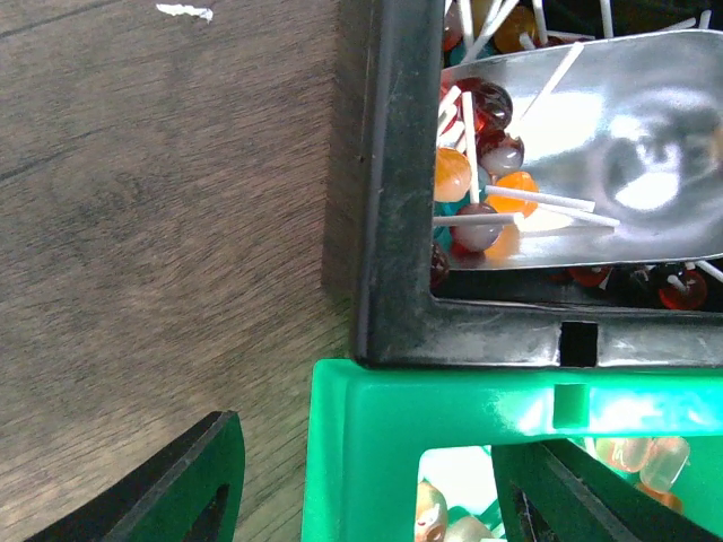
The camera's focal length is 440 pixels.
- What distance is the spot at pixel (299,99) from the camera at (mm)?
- Approximately 136 mm.
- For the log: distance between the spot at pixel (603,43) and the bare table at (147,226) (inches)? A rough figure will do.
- Approximately 5 in.
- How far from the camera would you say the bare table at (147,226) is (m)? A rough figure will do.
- Approximately 0.12 m.
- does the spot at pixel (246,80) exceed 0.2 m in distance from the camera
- No.
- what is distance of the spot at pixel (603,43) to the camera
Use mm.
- Approximately 114 mm.
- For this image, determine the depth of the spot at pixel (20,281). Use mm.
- Approximately 113 mm.
